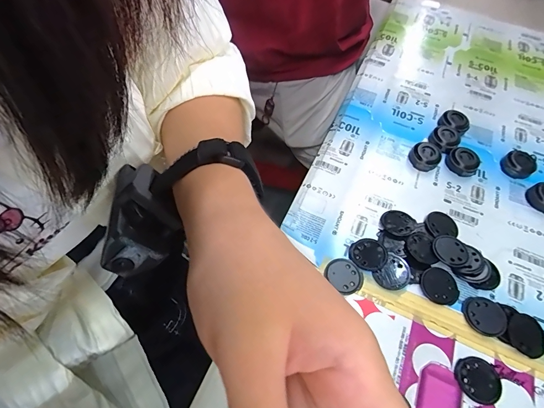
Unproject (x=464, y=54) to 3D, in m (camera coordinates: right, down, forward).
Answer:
(0.262, -0.204, 0.437)

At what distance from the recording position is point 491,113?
0.378 meters

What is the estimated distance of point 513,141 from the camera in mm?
355

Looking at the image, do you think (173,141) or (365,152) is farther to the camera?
(365,152)

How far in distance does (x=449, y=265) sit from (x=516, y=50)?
15.11 inches

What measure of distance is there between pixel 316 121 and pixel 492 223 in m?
0.456

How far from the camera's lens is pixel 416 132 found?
0.355 metres

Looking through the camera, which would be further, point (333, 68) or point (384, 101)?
point (333, 68)

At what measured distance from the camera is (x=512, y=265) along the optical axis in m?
0.275

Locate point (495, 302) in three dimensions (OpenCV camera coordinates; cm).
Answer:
(18.0, 7.9, 25.8)

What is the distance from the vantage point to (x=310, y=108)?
0.686 metres

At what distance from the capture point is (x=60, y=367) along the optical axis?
25.6 cm

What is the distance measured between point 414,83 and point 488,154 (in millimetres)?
123

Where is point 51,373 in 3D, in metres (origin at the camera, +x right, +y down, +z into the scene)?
(-0.174, 0.134, 0.253)

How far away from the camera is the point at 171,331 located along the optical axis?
34.0 centimetres

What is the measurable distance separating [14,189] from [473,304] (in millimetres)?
315

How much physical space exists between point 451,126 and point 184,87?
28.4 centimetres

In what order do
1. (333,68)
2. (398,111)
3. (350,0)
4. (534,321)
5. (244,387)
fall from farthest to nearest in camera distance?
(333,68)
(350,0)
(398,111)
(534,321)
(244,387)

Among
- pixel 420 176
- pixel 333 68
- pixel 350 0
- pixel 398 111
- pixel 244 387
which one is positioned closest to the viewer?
pixel 244 387

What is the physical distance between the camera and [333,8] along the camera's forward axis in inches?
22.17

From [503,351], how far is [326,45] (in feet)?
1.855

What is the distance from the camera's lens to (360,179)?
1.042ft

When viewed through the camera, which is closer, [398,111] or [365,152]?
[365,152]
